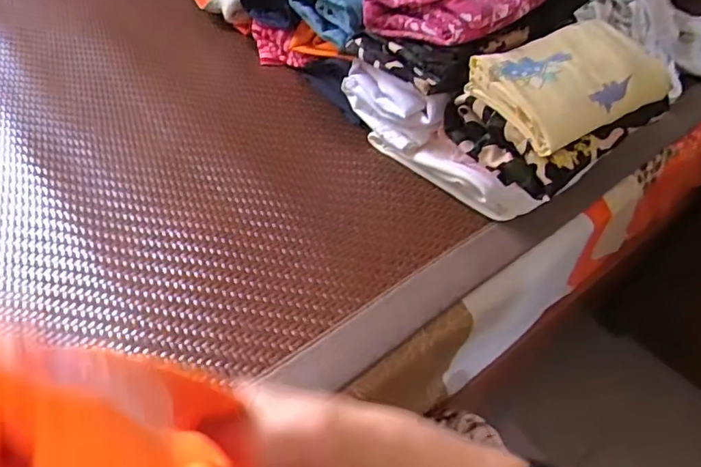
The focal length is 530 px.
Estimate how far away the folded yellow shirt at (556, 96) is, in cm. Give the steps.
Opposite edges: (507, 138), (661, 61)
Physical size ~ 16.0 cm
Apparent size = sqrt((661 - 507)**2 + (138 - 61)**2) = 172 px
Depth = focal length * physical size / apparent size = 530 * 16.0 / 172 = 49.3 cm
